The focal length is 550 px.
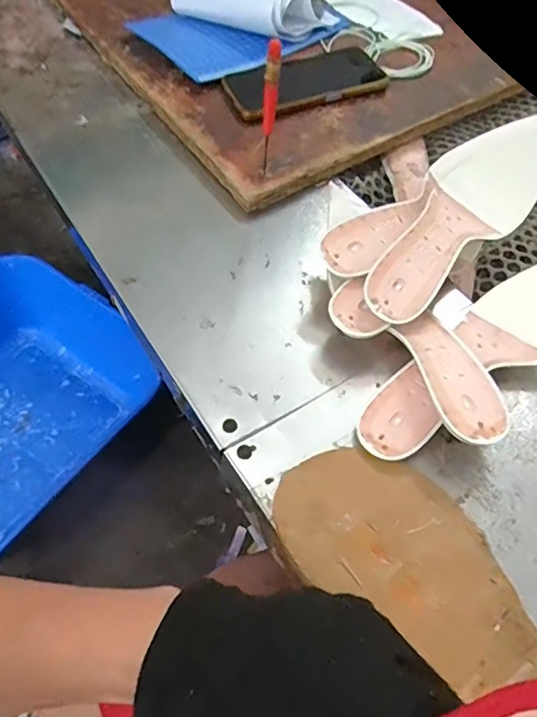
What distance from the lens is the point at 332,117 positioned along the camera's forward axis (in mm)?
549

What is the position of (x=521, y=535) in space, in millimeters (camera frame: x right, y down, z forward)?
(157, 110, 343)

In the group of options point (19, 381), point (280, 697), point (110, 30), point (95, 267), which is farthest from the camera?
point (19, 381)

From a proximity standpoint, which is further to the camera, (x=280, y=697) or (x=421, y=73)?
(x=421, y=73)

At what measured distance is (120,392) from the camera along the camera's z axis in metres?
1.201

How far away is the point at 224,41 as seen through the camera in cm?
61.8

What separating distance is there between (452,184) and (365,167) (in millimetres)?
117

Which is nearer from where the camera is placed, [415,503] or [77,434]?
[415,503]

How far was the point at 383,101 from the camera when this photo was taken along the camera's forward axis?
0.568 m

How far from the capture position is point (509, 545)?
33.9cm

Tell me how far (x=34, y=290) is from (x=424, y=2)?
932 millimetres

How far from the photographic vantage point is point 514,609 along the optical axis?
31.6cm

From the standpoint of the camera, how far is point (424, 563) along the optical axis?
1.089ft

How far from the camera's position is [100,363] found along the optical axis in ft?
4.061

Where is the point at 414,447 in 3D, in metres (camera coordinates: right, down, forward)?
(0.097, 0.059, 0.365)

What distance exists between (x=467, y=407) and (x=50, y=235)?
4.320ft

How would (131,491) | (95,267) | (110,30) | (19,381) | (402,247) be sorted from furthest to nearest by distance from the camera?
1. (19,381)
2. (131,491)
3. (110,30)
4. (95,267)
5. (402,247)

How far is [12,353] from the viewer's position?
1234 millimetres

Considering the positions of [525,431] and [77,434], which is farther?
[77,434]

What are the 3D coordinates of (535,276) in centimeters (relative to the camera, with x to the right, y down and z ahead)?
(19.7, -6.1, 40.6)

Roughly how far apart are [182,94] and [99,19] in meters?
0.191

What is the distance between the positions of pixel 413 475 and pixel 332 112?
0.374 metres

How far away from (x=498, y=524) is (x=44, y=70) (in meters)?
0.645
